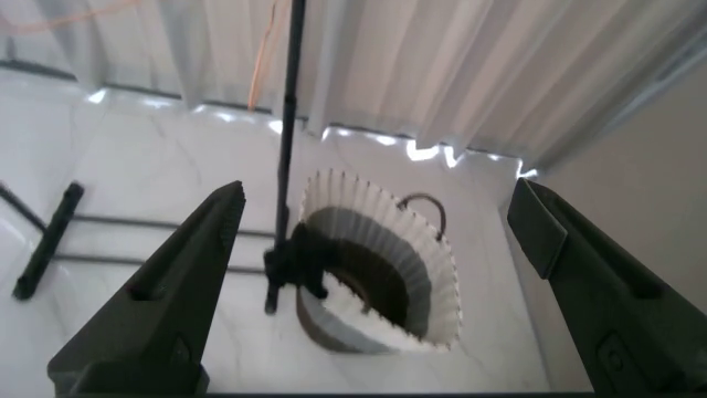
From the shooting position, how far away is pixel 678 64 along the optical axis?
1.097 meters

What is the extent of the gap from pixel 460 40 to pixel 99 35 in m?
1.341

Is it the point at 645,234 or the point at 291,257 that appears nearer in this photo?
the point at 291,257

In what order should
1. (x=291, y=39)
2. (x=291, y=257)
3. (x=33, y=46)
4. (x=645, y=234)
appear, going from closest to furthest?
(x=291, y=39), (x=291, y=257), (x=645, y=234), (x=33, y=46)

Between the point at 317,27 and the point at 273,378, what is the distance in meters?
1.154

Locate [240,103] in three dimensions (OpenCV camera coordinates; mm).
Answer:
(-483, -422, 1559)

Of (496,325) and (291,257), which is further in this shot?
(496,325)

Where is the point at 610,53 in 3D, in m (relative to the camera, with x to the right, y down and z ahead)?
(0.941, -0.531, 1.276)

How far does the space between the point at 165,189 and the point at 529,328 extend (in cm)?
145.4

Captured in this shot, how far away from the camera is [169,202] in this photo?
129.2 centimetres

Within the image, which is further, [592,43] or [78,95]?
[78,95]

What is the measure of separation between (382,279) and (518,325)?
596 millimetres

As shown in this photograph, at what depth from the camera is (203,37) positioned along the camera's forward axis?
4.379ft

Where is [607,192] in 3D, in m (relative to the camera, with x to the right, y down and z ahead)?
(0.841, -0.023, 1.159)

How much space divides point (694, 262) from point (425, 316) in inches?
27.29

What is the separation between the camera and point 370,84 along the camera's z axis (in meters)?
1.452

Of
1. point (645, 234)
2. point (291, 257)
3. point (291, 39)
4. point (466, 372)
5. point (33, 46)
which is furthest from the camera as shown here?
point (33, 46)

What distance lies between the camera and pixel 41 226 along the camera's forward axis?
1.066m

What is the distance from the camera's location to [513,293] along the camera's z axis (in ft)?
4.590

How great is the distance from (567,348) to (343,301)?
88.5cm

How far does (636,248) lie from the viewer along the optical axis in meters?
1.039

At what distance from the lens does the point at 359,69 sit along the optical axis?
1.388m

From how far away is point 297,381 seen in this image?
3.524ft
